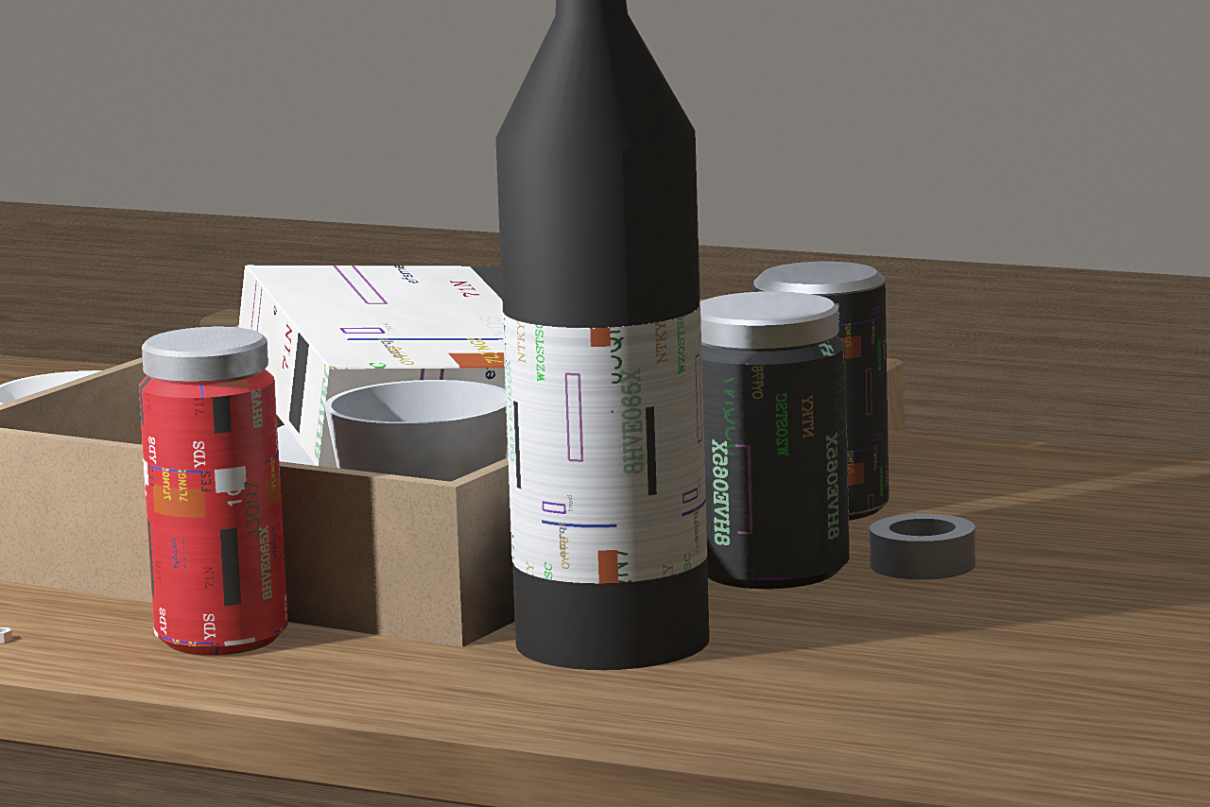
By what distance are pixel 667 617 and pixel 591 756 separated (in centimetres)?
13.1

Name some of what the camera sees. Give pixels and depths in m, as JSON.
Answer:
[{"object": "jar", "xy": [774, 439], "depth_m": 1.821}]

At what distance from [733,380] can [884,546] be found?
0.114 m

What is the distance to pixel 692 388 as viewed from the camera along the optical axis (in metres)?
1.721

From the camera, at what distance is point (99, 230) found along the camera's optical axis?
729.8cm

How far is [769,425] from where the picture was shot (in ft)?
5.968

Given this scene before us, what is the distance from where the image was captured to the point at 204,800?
13.405ft

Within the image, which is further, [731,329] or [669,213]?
[731,329]

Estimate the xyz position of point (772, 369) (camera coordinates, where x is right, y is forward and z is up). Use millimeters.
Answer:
(78, 1813, 16)

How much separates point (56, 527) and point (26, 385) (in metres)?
0.310

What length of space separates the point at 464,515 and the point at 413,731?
14.1cm

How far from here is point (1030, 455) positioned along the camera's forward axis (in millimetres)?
2076

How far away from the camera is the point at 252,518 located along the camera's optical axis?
1755 mm

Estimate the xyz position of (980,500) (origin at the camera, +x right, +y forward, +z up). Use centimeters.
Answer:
(19.2, 199.0, -4.9)

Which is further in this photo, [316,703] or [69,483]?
[69,483]

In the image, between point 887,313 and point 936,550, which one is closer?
point 936,550

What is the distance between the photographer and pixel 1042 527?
1.934 metres

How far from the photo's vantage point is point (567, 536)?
1716mm
